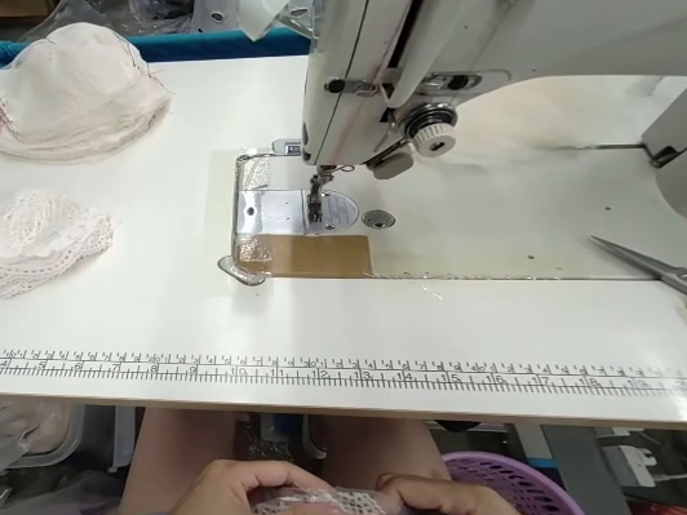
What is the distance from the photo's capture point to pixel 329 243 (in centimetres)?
33.4

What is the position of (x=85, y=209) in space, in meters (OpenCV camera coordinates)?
(-0.198, -0.055, 0.284)

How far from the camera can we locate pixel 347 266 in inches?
12.57

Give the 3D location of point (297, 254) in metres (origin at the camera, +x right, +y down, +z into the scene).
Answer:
(-0.034, -0.003, 0.319)

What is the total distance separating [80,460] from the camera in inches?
27.53

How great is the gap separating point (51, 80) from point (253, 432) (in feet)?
3.116

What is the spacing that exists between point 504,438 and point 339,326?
0.971 meters

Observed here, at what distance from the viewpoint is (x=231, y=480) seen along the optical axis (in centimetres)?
20.1

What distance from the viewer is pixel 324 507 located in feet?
0.712

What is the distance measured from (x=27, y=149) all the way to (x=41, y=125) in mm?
33

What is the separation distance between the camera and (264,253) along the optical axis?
12.35 inches

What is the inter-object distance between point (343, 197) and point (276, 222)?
66 millimetres

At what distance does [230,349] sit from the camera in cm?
24.9

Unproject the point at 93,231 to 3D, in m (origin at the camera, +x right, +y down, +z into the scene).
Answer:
(-0.184, -0.031, 0.272)

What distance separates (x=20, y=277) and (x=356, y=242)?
0.837ft

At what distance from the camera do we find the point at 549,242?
37.2 cm

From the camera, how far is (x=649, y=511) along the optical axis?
0.939 metres
